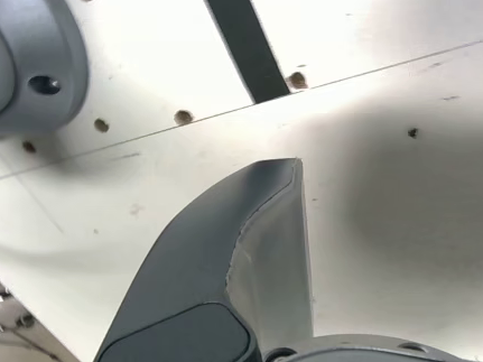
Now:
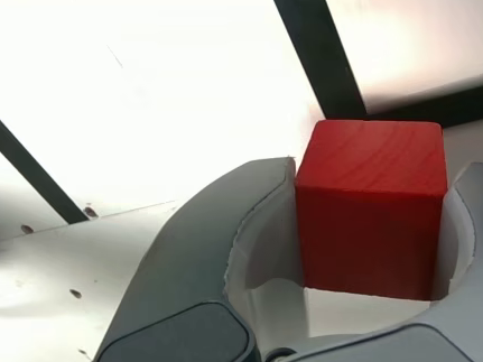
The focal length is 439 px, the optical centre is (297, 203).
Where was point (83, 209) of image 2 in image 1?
[288, 75]
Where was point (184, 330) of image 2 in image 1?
on the gripper
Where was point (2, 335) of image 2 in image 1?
[78, 292]
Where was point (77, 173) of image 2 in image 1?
[307, 12]
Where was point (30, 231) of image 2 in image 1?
[188, 120]
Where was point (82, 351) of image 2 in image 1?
hidden
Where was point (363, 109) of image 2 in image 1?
out of view
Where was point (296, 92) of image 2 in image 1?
out of view
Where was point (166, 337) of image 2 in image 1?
on the gripper
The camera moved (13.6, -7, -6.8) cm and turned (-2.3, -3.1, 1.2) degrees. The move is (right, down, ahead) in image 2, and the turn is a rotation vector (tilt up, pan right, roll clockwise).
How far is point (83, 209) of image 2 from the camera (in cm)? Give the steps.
Match in image 1: (288, 75)
Lens distortion: small
Without the rotation = (288, 75) rotated by (2.3, 3.1, -1.2) degrees = (309, 56)
Disparity in x = 309 - 83 = 226 px
Pixels from centre = 309 - 297 = 12 px
Depth = (focal length · move right - pixels from centre · move ahead) / disparity = (439 · 13.6 - 12 · (-6.8)) / 226 = (5970.4 - (-81.6)) / 226 = 6052 / 226 = 26.8 cm
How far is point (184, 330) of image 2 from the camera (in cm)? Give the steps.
Match in image 1: it moves with the camera, so can't triangulate
Depth by eye ≈ 7.1 cm
